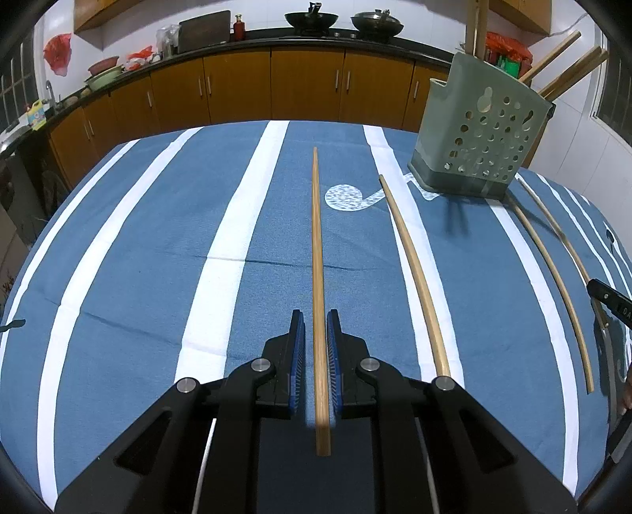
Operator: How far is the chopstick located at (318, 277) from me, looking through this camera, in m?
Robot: It's roughly 0.149m from the lens.
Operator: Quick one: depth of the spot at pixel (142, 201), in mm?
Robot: 194mm or so.
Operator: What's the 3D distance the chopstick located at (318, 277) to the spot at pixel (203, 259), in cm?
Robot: Around 8.0cm, point to point.
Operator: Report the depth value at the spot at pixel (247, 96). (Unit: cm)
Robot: Depth: 111.1cm.
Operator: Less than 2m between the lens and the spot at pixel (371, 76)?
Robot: Yep.
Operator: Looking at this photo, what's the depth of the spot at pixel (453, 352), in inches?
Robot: Somewhere near 4.7in.
